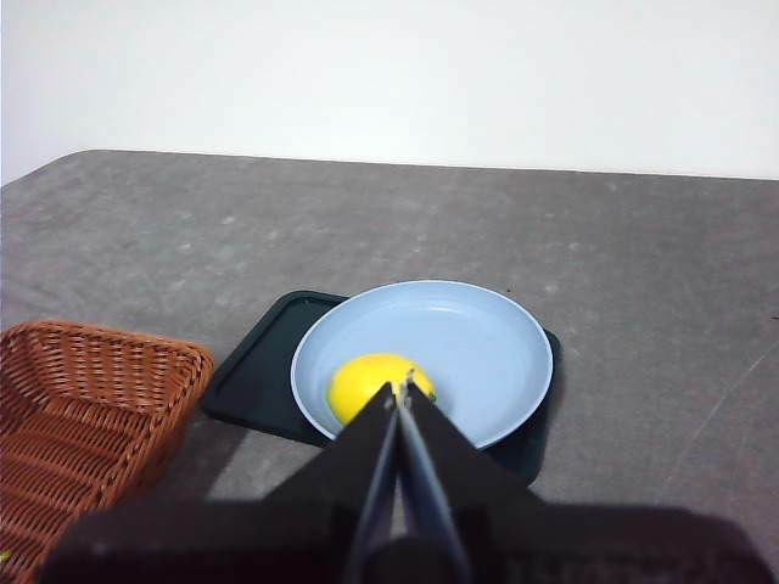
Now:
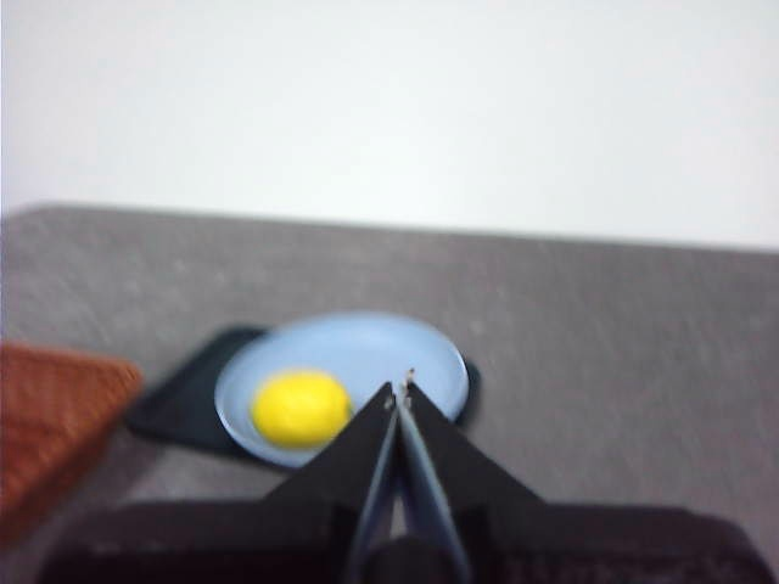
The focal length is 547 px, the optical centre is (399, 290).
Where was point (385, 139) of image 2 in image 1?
[438, 71]
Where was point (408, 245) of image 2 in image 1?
[465, 190]
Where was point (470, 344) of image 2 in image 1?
[546, 310]
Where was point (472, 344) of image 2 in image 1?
[548, 310]
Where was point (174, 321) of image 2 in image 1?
[233, 287]
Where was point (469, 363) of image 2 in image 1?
[548, 332]
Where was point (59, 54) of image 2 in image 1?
out of view
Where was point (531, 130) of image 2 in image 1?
[605, 55]
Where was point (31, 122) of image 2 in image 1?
[59, 66]
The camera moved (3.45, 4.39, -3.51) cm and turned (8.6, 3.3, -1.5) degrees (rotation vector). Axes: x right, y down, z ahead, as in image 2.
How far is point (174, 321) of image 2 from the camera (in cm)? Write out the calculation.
Same point in image 1: (233, 287)
Lens distortion: small
Corrected for the turn = (233, 287) rotated by (-8.6, -3.3, 1.5) degrees = (195, 366)
Parallax in y = 366 - 321 = 45 px
Pixels from centre = 366 - 290 = 76 px
Depth = (focal length * move down - pixels from centre * move ahead) / parallax = (547 * 4.39 - 76 * (-3.51)) / 45 = (2401.33 - (-266.76)) / 45 = 2668.09 / 45 = 59.3 cm
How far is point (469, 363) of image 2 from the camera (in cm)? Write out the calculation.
Same point in image 1: (548, 332)
Lens distortion: small
Corrected for the turn = (548, 332) rotated by (-8.6, -3.3, 1.5) degrees = (515, 419)
Parallax in y = 419 - 363 = 56 px
Pixels from centre = 419 - 290 = 129 px
Depth = (focal length * move down - pixels from centre * move ahead) / parallax = (547 * 4.39 - 129 * (-3.51)) / 56 = (2401.33 - (-452.79)) / 56 = 2854.12 / 56 = 51.0 cm
